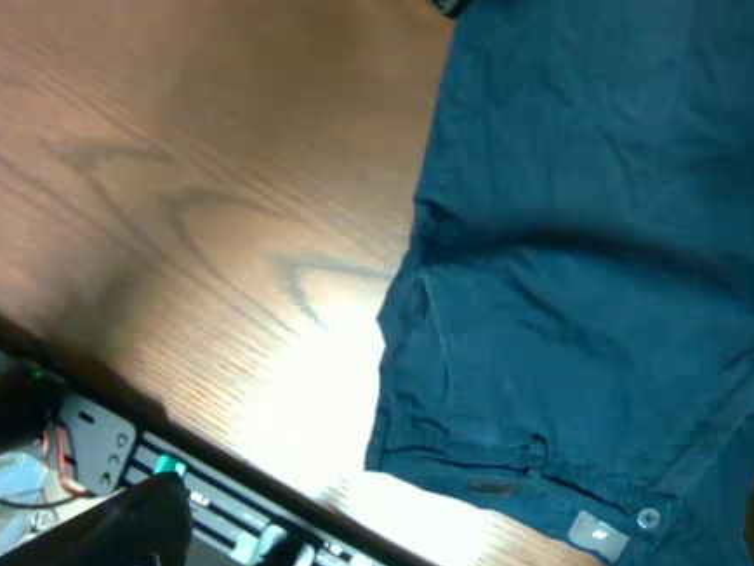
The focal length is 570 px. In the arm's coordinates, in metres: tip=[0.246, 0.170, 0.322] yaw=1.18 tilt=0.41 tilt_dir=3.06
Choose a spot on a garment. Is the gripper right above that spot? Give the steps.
Garment: pixel (641, 226)
Going straight down, the gripper lands at: (520, 343)
Error right in the image ~ 0.083 m
Error up in the image ~ 0.082 m
Image right, in the arm's axes = (cos(yaw), sin(yaw)) = (cos(1.18), sin(1.18)) = (0.381, 0.925)
Image up, in the arm's axes = (-sin(yaw), cos(yaw)) = (-0.925, 0.381)
Move = error right * image right + error up * image up = 0.083 * (0.381, 0.925) + 0.082 * (-0.925, 0.381) = (-0.044, 0.108) m
New position = tip + move = (0.246, 0.170) + (-0.044, 0.108) = (0.202, 0.278) m
Distance to move = sqrt((-0.044)**2 + 0.108**2) = 0.117 m
Lined up (within 0.02 m)? 0.117 >= 0.02, so no
